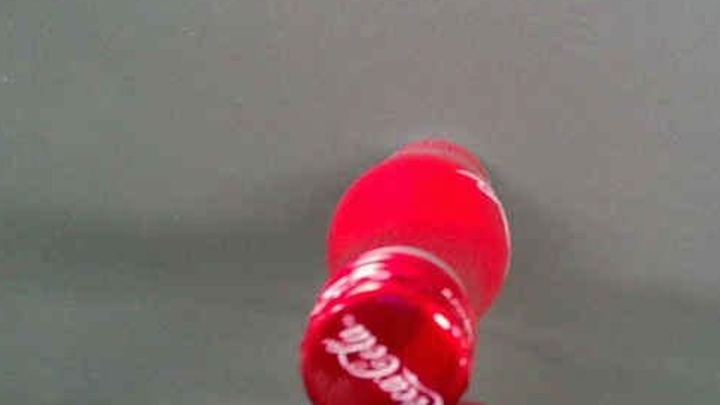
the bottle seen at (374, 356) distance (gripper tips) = 3.1 inches
